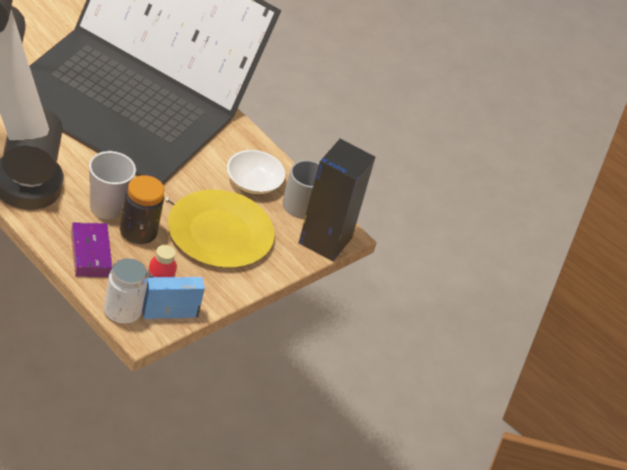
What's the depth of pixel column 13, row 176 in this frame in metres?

about 3.57 m

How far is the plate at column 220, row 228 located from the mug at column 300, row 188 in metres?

about 0.15 m

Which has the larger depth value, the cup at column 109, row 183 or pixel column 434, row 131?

pixel column 434, row 131

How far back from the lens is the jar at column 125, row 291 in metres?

about 3.42 m

